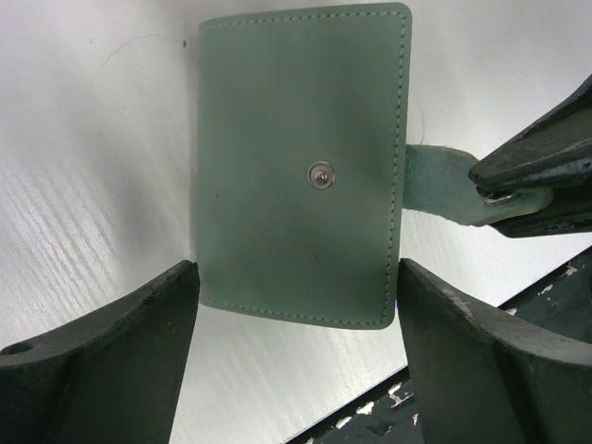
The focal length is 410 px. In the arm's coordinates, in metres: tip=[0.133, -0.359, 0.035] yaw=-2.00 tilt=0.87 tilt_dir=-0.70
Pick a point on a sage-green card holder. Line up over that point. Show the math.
Sage-green card holder: pixel (301, 161)
Spot straight below the gripper: (296, 269)
Gap right in the image ~ -0.002 m
Gap up in the image ~ 0.038 m
Image right, in the arm's axes = (cos(yaw), sin(yaw)) = (cos(-2.00), sin(-2.00)) = (-0.416, -0.909)
Image up, in the arm's axes = (-sin(yaw), cos(yaw)) = (0.909, -0.416)
Move = gap right * image right + gap up * image up = -0.002 * (-0.416, -0.909) + 0.038 * (0.909, -0.416) = (0.035, -0.014) m
New position = tip + move = (0.133, -0.359) + (0.035, -0.014) = (0.168, -0.373) m
Length of the move = sqrt(0.035**2 + (-0.014)**2) = 0.038 m
Lined up before the move (within 0.02 m)? 0.038 >= 0.02, so no
